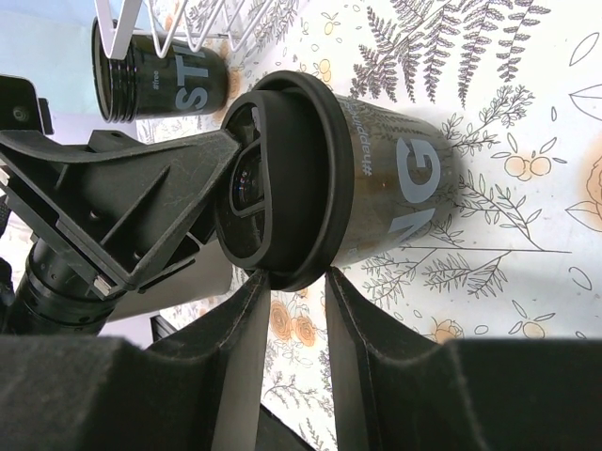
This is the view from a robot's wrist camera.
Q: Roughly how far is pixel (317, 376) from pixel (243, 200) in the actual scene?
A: Around 21.5 cm, point to point.
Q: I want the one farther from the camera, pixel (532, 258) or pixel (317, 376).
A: I think pixel (317, 376).
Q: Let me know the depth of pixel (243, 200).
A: Looks like 16.0 cm.
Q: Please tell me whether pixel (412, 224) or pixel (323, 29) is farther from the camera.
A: Pixel (323, 29) sits farther back.
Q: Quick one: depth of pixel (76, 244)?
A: It's about 17.3 cm away.
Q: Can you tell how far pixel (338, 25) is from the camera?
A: It's 24.3 cm away.
